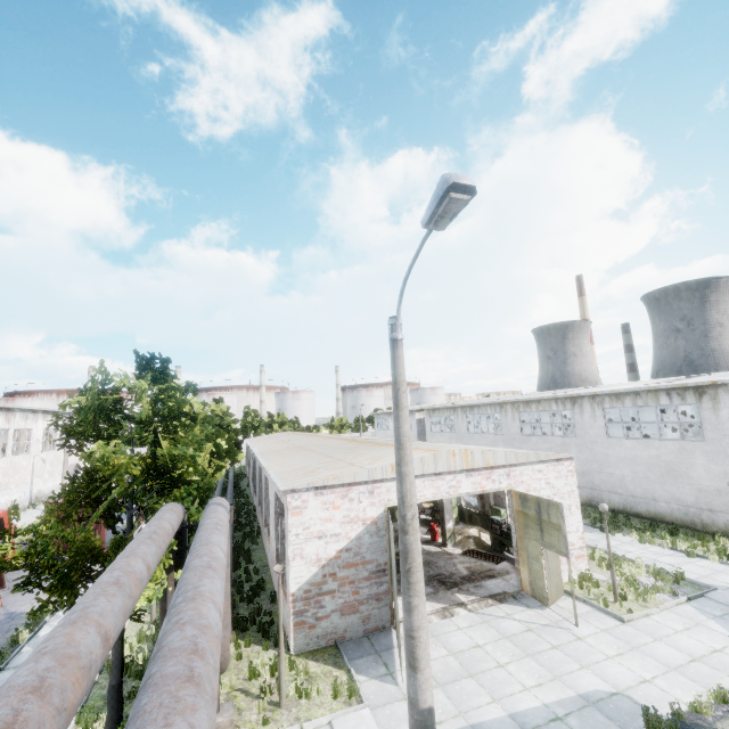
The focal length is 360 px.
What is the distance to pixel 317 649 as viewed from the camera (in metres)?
11.5

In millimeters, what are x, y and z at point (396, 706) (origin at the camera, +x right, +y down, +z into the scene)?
(811, 8547, 9102)

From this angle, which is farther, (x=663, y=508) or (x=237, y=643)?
(x=663, y=508)

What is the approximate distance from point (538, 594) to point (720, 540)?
485 inches

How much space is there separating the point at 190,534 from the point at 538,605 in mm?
12425

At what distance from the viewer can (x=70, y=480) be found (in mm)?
8477

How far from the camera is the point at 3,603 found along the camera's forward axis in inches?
630

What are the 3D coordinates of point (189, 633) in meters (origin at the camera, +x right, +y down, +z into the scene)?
(-1.51, 2.33, 3.16)

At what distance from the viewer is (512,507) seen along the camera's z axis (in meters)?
14.9

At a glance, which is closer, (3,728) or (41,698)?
(3,728)

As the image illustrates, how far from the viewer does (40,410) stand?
128ft

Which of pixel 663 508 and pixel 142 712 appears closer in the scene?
pixel 142 712

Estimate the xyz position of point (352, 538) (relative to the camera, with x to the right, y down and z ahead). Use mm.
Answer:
(-410, 5961, 12508)

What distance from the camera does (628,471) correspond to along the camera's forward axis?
23.6 metres

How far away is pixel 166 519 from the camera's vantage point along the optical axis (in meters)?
7.34

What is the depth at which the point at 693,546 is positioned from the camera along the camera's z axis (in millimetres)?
17734

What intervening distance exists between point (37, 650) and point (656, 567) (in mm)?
20216

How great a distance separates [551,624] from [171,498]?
12910 mm

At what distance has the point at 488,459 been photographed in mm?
14492

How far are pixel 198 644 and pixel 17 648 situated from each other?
15.5m

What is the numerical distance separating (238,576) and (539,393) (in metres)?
31.2

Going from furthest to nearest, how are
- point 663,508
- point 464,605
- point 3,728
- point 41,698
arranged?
point 663,508
point 464,605
point 41,698
point 3,728

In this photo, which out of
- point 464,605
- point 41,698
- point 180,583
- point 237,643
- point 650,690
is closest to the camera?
point 41,698
